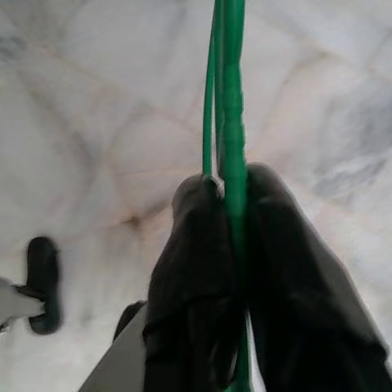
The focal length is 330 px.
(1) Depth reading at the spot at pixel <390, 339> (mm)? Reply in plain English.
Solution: Estimated at 609 millimetres.
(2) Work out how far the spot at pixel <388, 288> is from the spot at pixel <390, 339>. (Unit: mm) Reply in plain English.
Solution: Approximately 88 millimetres.
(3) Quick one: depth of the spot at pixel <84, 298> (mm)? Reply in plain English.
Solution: Its depth is about 653 millimetres.
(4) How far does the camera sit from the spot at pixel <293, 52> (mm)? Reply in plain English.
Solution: The depth is 653 millimetres.
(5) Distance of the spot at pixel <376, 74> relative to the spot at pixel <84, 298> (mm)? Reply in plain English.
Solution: I'd say 704 millimetres.
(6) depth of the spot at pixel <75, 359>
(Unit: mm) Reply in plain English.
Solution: It's roughly 646 millimetres from the lens.
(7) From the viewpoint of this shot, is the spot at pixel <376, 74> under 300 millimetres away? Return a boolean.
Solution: false
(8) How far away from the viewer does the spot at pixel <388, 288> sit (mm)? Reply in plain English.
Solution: About 613 millimetres from the camera.
